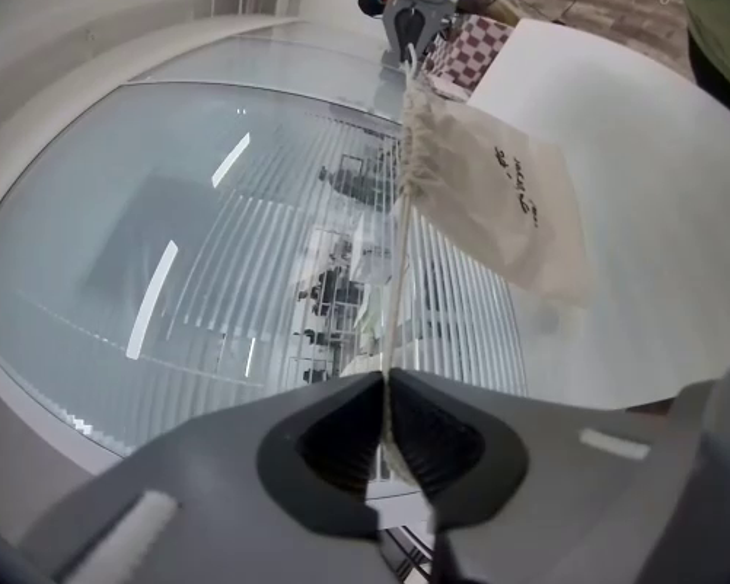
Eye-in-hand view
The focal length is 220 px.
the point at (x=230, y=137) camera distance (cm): 45.7
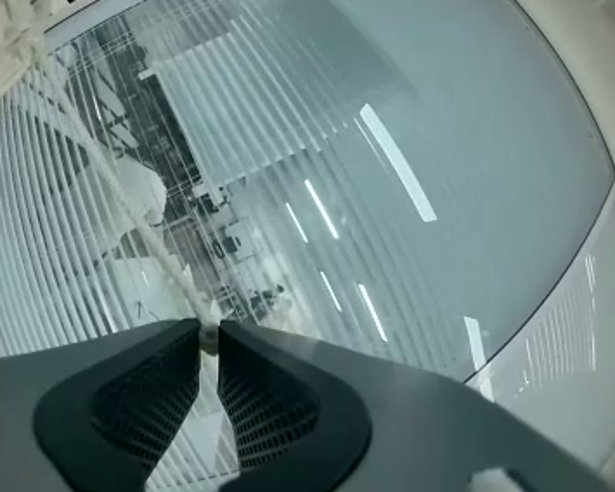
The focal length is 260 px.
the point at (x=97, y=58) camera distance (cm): 31.2
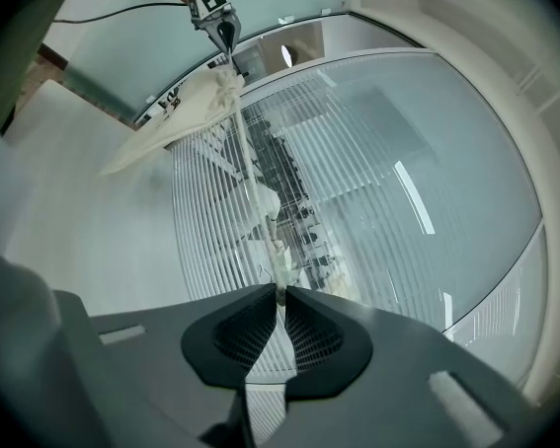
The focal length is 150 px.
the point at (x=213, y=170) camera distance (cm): 48.6
